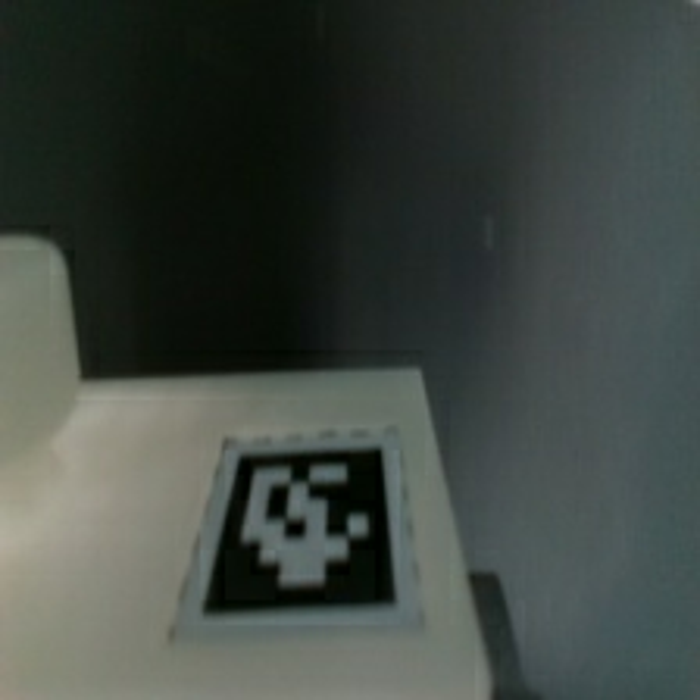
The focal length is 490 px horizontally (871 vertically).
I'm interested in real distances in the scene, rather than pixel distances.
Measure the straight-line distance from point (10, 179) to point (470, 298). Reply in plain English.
In the real scene, point (10, 179) and point (470, 298) are separated by 4.3 inches, point to point.
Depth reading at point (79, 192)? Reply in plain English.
The camera sees point (79, 192) at a depth of 4.5 inches.
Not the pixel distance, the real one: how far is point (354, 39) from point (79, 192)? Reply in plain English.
The Euclidean distance from point (354, 39) to point (79, 192) measures 2.6 inches.
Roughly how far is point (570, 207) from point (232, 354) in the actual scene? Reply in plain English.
The Euclidean distance from point (570, 207) to point (232, 354) measures 3.4 inches.
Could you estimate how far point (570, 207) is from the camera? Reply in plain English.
Point (570, 207) lies at roughly 4.7 inches from the camera.
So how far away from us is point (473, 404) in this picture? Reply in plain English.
Looking through the camera, point (473, 404) is about 5.1 inches away.
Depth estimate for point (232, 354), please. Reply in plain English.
The scene depth at point (232, 354) is 4.9 inches.
